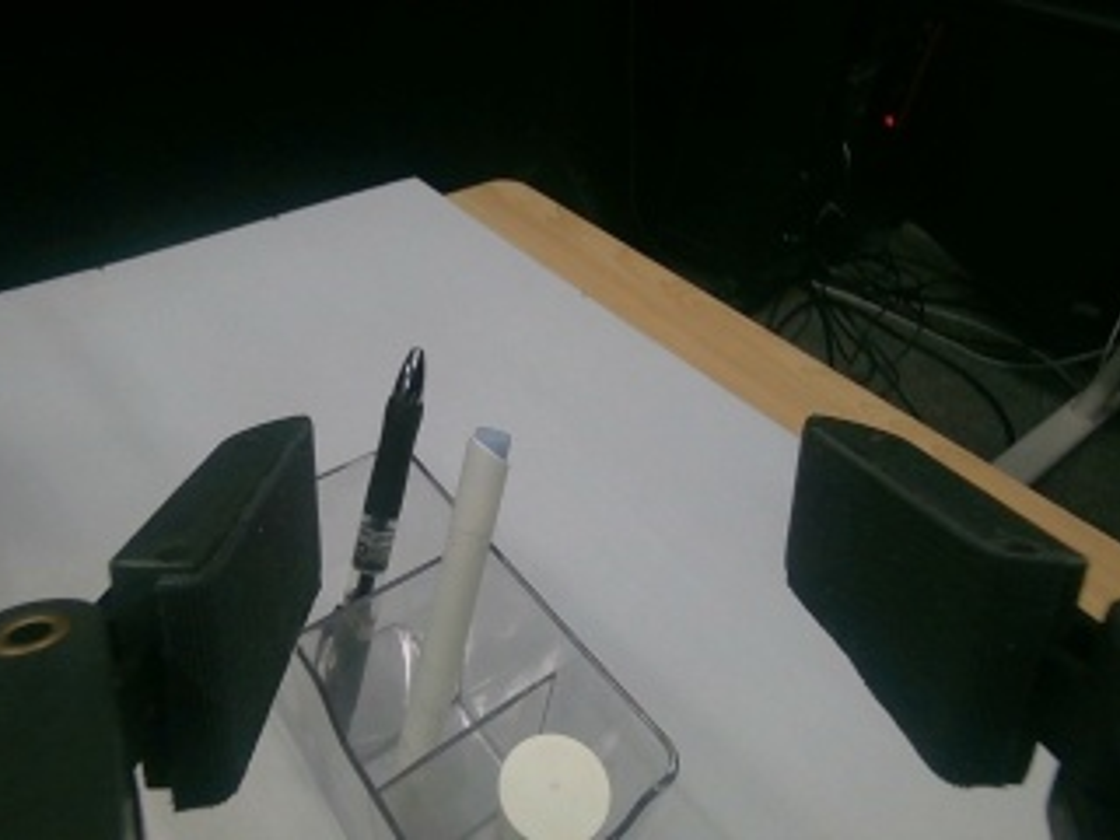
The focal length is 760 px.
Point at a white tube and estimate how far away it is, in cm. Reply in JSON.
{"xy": [484, 470], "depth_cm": 20.3}
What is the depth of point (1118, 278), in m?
1.472
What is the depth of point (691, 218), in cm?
161.9
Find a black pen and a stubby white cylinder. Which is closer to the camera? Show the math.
Black pen: pixel (407, 400), depth ≈ 22.9 cm
Stubby white cylinder: pixel (554, 778), depth ≈ 18.3 cm
Depths: 18.3 < 22.9
Answer: stubby white cylinder
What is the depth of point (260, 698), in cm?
7.7
